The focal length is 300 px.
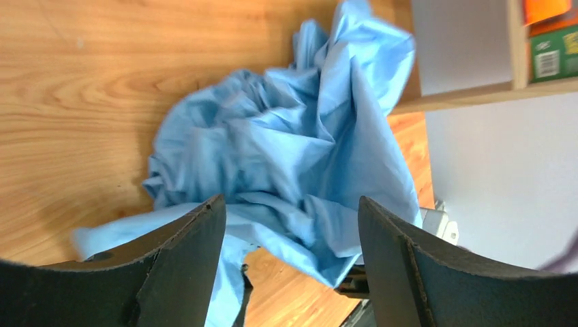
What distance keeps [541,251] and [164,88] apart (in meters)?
0.867

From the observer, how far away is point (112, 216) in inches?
8.86

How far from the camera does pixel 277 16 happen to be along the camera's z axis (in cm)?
35.6

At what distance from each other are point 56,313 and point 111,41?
0.783ft

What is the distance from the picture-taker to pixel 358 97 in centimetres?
24.7

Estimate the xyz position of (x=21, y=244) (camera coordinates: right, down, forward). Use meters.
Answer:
(-0.175, 0.050, 0.187)

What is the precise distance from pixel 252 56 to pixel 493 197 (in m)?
0.701

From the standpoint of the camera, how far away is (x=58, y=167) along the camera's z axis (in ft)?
0.660

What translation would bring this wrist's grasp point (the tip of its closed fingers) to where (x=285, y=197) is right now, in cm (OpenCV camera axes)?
(-0.5, 0.7, 7.9)

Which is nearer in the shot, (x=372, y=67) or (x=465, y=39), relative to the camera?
(x=372, y=67)

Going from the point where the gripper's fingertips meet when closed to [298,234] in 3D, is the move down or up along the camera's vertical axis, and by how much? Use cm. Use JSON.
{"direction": "down", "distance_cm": 3.4}

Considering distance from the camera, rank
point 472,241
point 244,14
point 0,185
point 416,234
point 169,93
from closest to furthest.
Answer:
point 416,234, point 0,185, point 169,93, point 244,14, point 472,241

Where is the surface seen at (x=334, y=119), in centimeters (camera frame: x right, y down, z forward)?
(3.5, -4.1, 25.8)

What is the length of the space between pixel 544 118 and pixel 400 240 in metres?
0.723

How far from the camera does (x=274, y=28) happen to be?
0.353 meters

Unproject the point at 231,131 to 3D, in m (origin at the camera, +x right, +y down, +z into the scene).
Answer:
(-0.048, -0.027, 0.226)

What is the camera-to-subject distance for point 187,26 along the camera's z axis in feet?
0.890

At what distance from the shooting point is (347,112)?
0.262 metres

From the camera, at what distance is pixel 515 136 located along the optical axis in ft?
2.137

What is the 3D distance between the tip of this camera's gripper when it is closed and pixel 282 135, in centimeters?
8.4

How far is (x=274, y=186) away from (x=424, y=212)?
12.7cm

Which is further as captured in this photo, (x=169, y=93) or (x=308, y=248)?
(x=169, y=93)

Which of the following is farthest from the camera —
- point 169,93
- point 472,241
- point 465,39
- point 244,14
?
point 472,241

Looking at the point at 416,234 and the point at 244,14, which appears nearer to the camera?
the point at 416,234

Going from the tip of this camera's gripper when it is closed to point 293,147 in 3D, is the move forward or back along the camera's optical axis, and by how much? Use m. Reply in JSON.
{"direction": "forward", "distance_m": 0.078}

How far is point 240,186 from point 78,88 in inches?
5.35

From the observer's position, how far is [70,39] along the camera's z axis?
0.207 m
